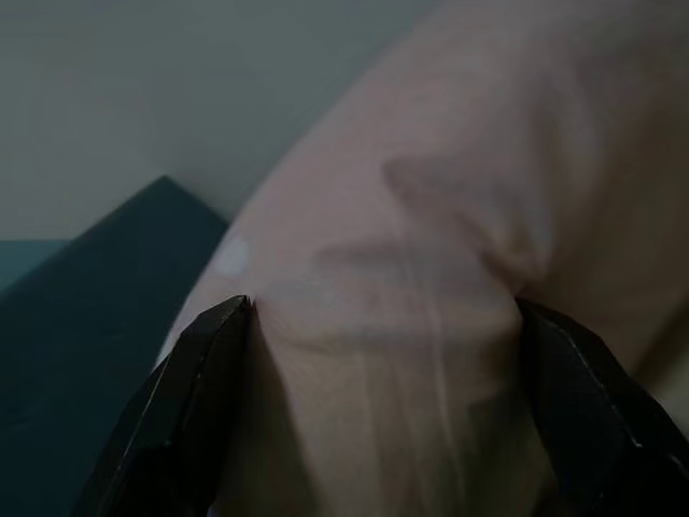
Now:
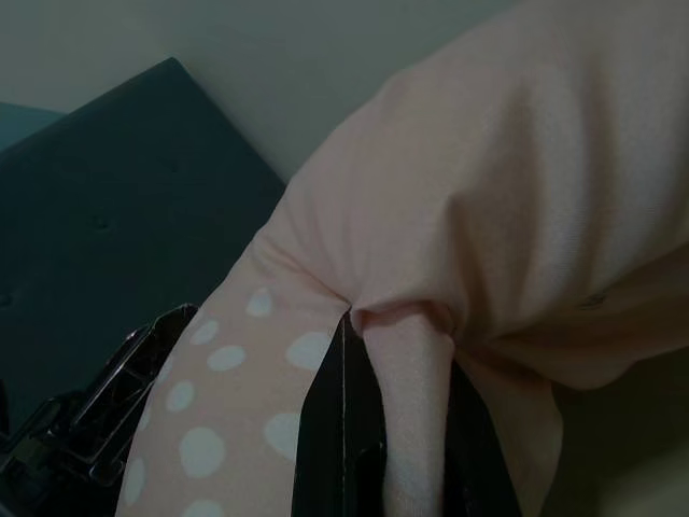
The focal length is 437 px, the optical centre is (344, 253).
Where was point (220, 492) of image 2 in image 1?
out of view
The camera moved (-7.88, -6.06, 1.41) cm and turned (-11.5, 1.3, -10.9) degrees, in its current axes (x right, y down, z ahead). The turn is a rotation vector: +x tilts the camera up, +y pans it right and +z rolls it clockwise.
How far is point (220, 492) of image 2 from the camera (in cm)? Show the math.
Match in image 1: out of view, so can't triangulate
Depth ≈ 10.2 cm
